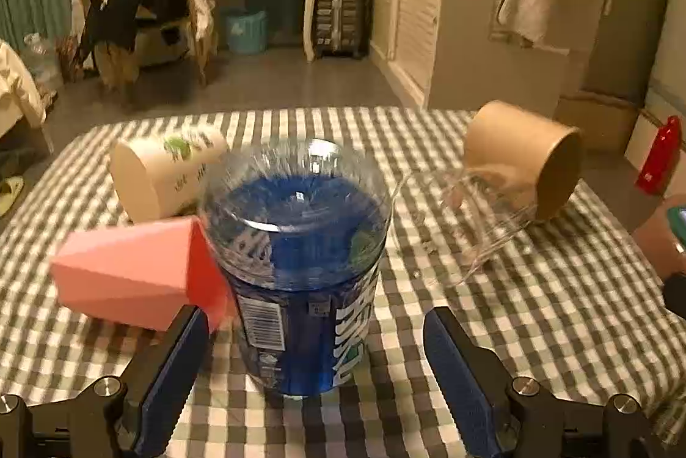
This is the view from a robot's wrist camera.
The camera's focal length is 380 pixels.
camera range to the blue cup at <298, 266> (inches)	4.6
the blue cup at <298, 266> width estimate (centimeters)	5.7
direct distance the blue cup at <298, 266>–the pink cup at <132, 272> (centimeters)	9.9
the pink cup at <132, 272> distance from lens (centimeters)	16.8
